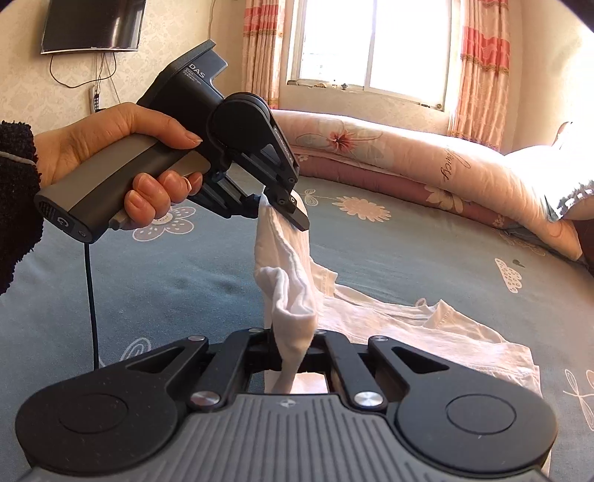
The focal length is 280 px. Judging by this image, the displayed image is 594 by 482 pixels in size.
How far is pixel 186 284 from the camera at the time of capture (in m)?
0.365

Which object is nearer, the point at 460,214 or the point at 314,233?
the point at 314,233

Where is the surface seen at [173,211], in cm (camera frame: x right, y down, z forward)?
(-25.0, -9.7, 56.4)

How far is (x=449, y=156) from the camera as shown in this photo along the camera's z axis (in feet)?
2.207

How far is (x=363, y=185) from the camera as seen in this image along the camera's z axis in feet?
2.712

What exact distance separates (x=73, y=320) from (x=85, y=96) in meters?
1.656

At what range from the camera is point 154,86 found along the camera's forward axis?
0.470 ft

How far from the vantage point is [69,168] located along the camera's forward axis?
11.3 cm

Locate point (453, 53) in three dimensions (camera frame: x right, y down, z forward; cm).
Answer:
(136.8, -167.1, 151.7)

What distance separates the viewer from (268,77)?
2.057 metres

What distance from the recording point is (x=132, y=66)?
1346 millimetres

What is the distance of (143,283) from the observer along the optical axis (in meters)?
0.353

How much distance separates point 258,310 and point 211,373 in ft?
0.905

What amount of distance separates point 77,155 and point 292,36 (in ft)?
8.757

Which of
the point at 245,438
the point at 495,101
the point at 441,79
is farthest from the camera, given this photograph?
the point at 441,79

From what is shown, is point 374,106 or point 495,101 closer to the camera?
point 495,101

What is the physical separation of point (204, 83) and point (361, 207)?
22.61 inches

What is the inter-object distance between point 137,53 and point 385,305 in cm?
212.7

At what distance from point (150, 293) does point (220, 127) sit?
10.09 inches

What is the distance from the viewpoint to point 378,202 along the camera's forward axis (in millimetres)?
729

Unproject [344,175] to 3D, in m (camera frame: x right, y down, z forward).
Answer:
(0.176, -0.249, 0.824)

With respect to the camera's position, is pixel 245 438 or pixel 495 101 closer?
pixel 245 438

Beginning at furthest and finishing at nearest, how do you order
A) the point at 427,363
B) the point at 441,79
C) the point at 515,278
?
the point at 441,79, the point at 515,278, the point at 427,363
